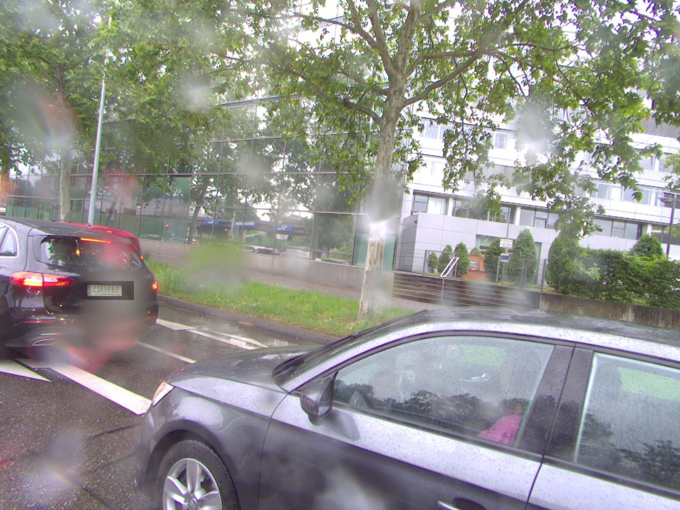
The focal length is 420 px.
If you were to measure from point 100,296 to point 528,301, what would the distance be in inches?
627

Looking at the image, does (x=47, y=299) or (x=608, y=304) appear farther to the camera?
(x=608, y=304)

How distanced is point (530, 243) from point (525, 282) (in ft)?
8.18

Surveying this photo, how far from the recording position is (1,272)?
4406 mm

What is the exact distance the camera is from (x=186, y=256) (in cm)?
2726

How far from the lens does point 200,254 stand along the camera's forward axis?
26.5 meters

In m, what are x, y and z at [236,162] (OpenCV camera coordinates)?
(-9.77, -8.50, 40.30)

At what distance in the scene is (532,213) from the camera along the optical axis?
4618 cm

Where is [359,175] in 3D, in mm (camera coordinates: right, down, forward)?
(584, -2238, 12403)

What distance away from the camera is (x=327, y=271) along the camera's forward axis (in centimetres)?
2130

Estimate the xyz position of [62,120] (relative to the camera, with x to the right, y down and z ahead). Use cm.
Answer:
(-1049, -492, 1620)

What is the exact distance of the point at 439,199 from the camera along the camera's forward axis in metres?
45.3

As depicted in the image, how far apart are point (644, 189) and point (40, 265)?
32.9 ft

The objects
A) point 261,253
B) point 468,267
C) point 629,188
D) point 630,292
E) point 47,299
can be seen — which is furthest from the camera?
point 468,267

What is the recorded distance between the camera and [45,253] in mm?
4558

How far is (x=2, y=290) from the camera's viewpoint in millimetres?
4424

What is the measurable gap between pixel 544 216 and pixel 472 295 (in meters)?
34.1

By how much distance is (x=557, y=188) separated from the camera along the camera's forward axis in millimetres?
9402

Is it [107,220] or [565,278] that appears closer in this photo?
[565,278]

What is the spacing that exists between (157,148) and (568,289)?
1769cm

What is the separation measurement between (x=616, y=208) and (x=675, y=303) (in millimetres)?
36525

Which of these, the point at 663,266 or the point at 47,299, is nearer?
the point at 47,299

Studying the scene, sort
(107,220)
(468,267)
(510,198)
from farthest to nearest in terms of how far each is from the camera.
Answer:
(107,220), (510,198), (468,267)
